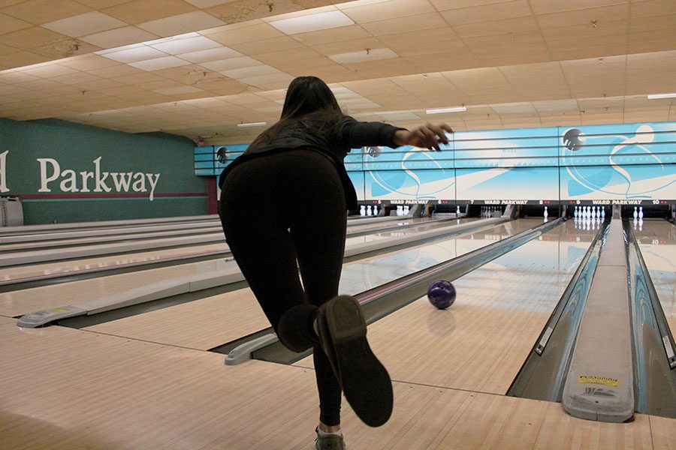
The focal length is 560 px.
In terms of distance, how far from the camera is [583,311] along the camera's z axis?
2.68 meters

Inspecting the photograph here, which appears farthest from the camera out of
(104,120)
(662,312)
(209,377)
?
(104,120)

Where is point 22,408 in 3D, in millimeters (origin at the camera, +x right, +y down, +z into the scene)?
(-996, 579, 1759)

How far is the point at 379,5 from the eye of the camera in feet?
15.7

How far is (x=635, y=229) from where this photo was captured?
28.5 feet

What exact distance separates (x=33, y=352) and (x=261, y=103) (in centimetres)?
732

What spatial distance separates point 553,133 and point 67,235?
29.8ft

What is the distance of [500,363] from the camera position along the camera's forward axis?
87.7 inches

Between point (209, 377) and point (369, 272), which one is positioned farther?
point (369, 272)

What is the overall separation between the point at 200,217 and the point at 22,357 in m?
10.8

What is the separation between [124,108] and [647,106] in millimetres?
8907

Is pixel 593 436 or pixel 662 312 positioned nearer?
pixel 593 436

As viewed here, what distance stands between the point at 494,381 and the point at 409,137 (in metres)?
1.20

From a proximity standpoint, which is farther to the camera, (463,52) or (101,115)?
(101,115)

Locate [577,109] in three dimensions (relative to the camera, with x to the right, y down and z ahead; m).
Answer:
(4.28, -2.08, 9.98)

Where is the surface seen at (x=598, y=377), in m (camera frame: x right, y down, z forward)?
(0.83, 0.49, 1.79)

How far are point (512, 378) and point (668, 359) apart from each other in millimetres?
747

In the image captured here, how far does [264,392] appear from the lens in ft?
6.24

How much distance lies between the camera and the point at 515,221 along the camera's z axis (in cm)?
1090

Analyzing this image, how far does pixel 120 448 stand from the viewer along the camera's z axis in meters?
1.49

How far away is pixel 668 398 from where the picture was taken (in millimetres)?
1845

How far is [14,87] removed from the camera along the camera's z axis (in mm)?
7551

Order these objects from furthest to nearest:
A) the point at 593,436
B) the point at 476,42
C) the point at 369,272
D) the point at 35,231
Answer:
the point at 35,231
the point at 476,42
the point at 369,272
the point at 593,436
